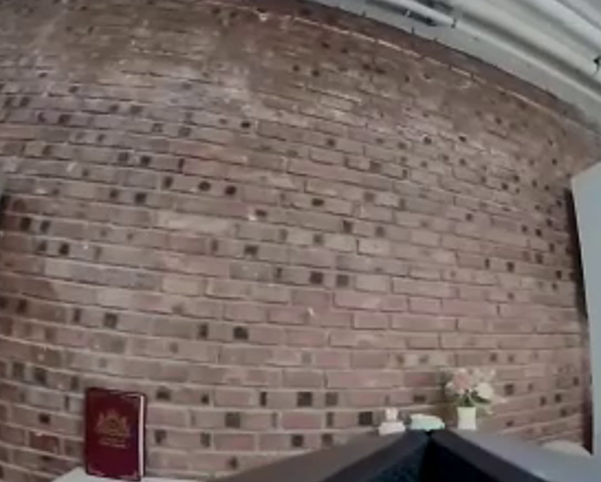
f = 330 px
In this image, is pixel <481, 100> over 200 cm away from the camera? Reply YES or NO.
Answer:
NO
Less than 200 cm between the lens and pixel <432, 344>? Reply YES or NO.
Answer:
YES
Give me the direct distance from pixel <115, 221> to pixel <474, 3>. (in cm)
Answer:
Approximately 150.5 cm.
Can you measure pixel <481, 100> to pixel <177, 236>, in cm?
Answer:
Around 131.8 cm, point to point.
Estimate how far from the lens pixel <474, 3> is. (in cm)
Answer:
Roughly 106.9 cm from the viewpoint.
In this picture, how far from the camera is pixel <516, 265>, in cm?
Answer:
It's 104.9 cm away.
